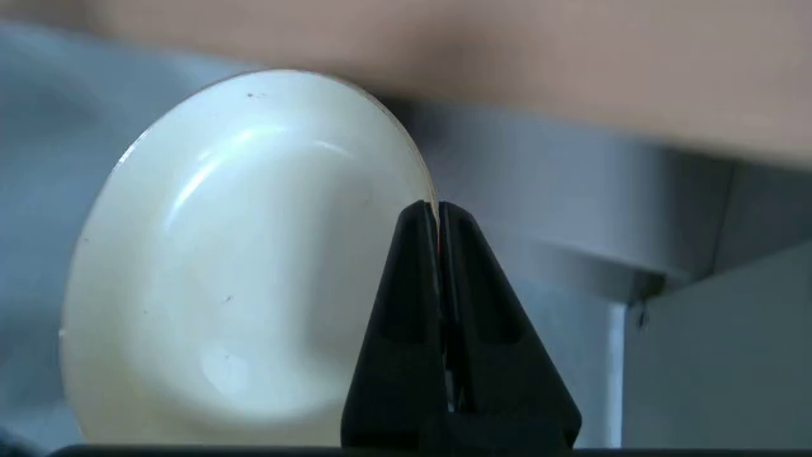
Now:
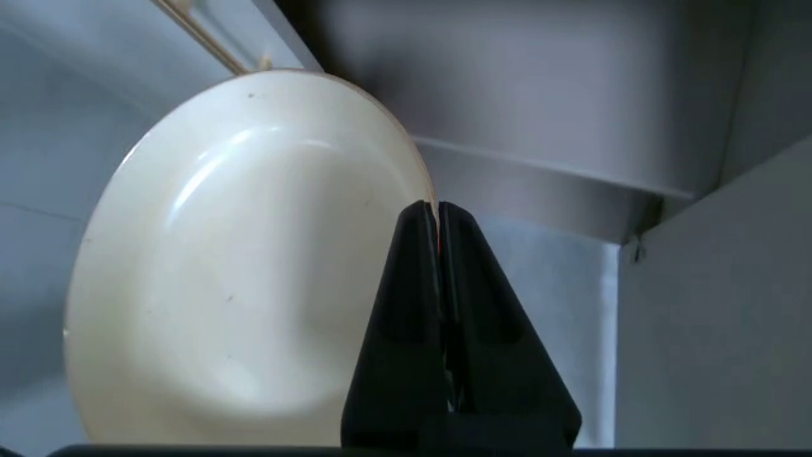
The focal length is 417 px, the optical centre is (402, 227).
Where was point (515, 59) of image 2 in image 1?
[525, 140]
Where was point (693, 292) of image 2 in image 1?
[690, 371]
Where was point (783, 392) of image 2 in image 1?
out of view
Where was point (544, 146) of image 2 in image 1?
[551, 222]
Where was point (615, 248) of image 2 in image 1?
[622, 308]
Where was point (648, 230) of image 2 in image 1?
[652, 298]
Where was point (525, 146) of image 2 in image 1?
[533, 221]
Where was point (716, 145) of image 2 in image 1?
[711, 231]
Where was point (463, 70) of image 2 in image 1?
[477, 148]
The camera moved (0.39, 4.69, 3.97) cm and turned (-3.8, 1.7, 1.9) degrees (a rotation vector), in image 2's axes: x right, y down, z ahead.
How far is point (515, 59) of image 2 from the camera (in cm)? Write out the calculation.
Match in image 1: (525, 140)
Lens distortion: small
Corrected for the turn = (525, 140) rotated by (3.8, -1.7, -1.9) degrees = (510, 108)
Parallax in y = 108 - 59 = 49 px
Pixels from centre = 108 - 227 = -119 px
Depth = (focal length · move down - pixels from centre · move ahead) / parallax = (417 · 4.69 - (-119) · 3.97) / 49 = (1955.73 - (-472.43)) / 49 = 2428.16 / 49 = 49.6 cm
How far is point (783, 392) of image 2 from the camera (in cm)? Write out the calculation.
Match in image 1: out of view, so can't triangulate
Estimated depth ≈ 26.3 cm
